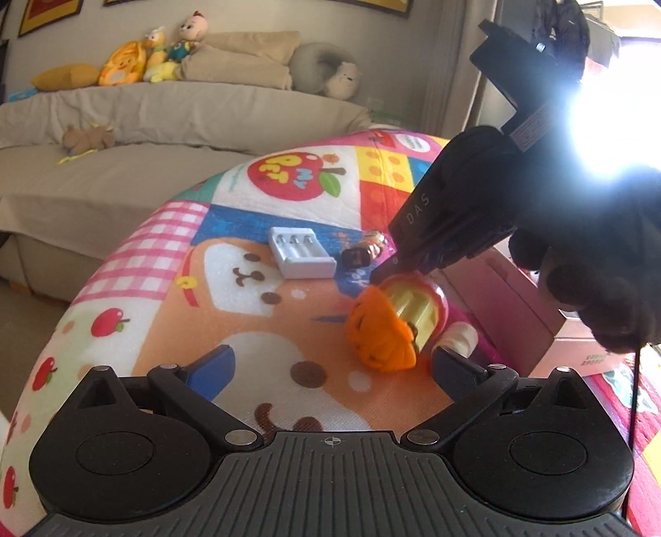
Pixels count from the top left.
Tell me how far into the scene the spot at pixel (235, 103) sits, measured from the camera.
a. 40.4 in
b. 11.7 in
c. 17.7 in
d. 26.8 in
a. 40.4 in
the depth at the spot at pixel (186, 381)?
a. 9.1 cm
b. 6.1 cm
a. 9.1 cm
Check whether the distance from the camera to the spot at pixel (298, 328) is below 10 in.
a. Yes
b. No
a. Yes
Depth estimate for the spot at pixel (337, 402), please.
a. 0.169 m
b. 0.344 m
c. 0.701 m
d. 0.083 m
a. 0.169 m
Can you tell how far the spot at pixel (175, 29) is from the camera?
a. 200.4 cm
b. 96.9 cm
b. 96.9 cm
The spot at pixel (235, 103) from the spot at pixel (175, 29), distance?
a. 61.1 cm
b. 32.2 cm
a. 61.1 cm
